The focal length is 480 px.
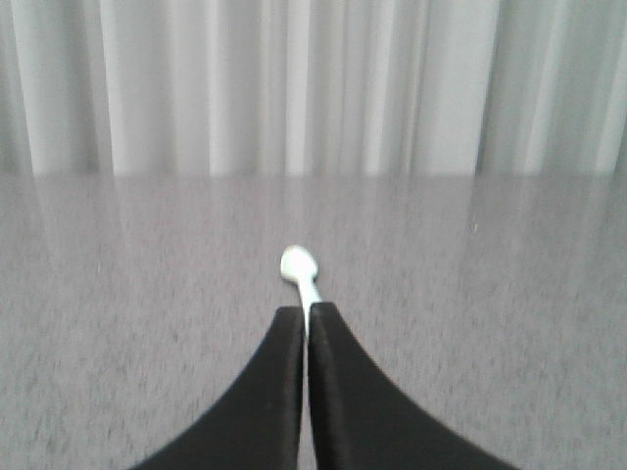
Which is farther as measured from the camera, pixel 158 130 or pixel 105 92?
pixel 158 130

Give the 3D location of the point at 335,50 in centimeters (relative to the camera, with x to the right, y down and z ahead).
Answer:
(5.0, -25.7, 76.0)

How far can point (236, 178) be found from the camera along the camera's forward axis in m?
0.74

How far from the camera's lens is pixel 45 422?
26.9cm

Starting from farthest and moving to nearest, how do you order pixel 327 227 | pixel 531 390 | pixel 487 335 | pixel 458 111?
pixel 458 111 → pixel 327 227 → pixel 487 335 → pixel 531 390

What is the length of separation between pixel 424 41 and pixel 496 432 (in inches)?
25.16

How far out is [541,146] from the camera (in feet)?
2.63

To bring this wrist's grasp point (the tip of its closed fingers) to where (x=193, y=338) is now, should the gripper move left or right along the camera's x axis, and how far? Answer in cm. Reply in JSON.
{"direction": "left", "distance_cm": 7.8}

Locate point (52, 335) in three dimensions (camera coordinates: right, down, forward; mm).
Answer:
(-177, 85, 347)

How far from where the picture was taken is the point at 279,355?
0.300 ft

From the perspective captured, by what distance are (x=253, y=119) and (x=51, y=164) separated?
313mm

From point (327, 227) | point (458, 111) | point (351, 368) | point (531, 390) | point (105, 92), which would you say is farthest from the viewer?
point (458, 111)

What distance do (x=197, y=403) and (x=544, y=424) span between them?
19.7cm

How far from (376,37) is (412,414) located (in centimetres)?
72.6

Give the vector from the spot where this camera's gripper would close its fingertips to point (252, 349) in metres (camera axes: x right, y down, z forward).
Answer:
(-0.035, 0.062, 0.215)

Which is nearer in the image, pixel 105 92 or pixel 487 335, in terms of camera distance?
pixel 487 335

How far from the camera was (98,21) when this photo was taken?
0.69 metres

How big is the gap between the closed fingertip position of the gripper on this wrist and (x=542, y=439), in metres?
0.21

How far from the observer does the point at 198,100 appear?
769 millimetres

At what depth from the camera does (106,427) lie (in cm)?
26.7

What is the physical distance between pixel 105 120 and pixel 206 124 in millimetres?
150

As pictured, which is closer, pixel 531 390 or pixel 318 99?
pixel 531 390

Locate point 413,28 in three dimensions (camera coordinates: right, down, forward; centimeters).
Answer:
(17.0, -28.6, 75.0)

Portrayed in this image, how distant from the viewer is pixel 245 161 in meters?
0.79

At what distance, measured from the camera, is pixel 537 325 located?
373 mm

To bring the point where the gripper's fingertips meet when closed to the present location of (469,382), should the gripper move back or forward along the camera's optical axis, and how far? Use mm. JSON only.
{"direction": "forward", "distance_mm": 188}

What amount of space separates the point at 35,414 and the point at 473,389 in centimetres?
25.6
